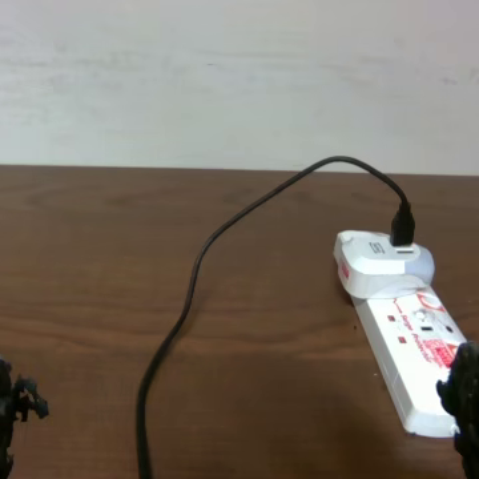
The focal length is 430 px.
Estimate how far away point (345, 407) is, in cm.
28.2
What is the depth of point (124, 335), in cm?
33.6
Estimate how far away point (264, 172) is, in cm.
61.0
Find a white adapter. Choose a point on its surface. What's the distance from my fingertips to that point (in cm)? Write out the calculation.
Where the fingertips would meet: pixel (218, 396), depth ≈ 9.5 cm
White adapter: pixel (414, 333), depth ≈ 30.6 cm
Ahead = object depth - fingertip depth = 30.6 - 9.5 = 21.1 cm
Right of the fingertips ≈ 13.9 cm
Down from the fingertips ≈ 3.3 cm
Distance = sqrt(ahead^2 + right^2 + down^2) = sqrt(21.1^2 + 13.9^2 + 3.3^2) = 25.5 cm
